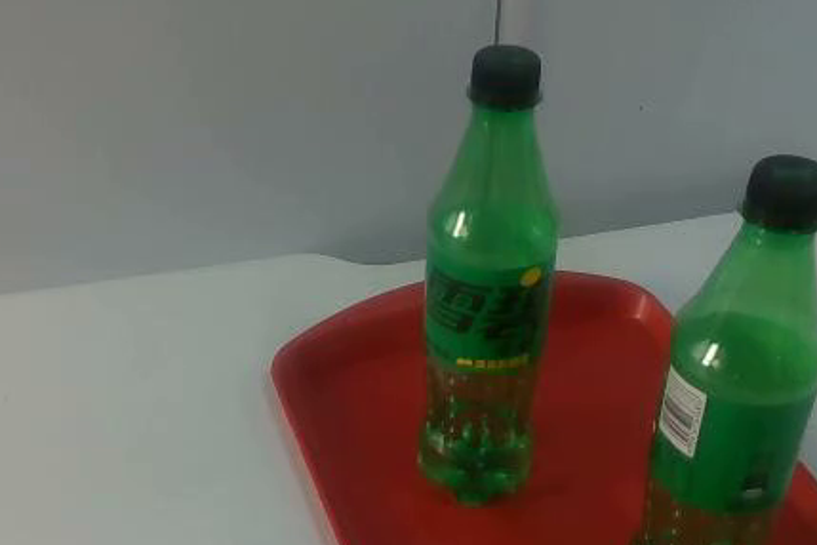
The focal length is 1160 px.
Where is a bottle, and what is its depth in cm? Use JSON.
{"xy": [749, 343], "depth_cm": 44.6}
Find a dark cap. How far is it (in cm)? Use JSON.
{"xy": [503, 82], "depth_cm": 47.9}
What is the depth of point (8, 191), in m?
0.715
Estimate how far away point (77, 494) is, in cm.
62.5
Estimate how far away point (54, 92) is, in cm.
68.3
